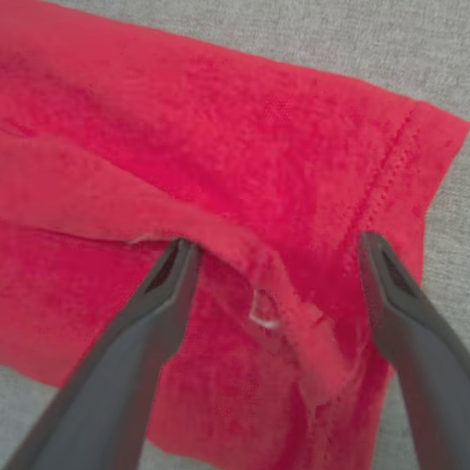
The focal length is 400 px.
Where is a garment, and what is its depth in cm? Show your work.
Position in the image: (5, 135)
Endpoints: (16, 368), (116, 22)
Size in pixels = sqrt((116 - 16)^2 + (368 - 22)^2) = 360 px
True size ≈ 13.5 cm
Depth = focal length * true size / size in pixels = 400 * 13.5 / 360 = 15.0 cm
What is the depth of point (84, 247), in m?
0.139
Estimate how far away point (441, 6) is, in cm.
14.3
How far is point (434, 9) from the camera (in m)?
0.143
